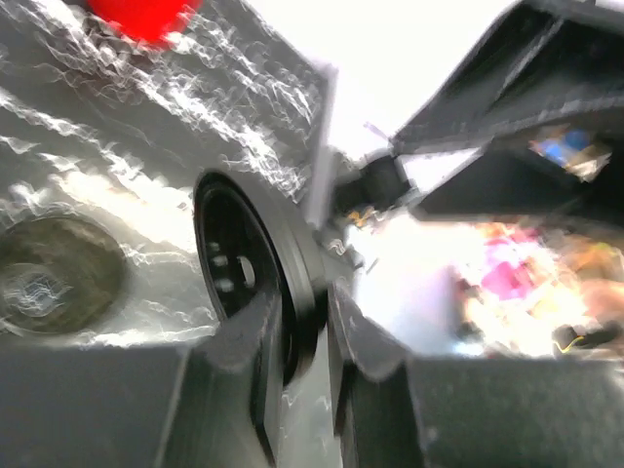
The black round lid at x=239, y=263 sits 6.9 inches from the camera.
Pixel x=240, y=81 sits 22.2 inches from the camera.
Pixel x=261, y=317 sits 3.9 inches from the camera.
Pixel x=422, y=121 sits 6.8 inches from the camera.
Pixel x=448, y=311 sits 33.8 inches from the camera.
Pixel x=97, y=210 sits 14.5 inches from the camera.
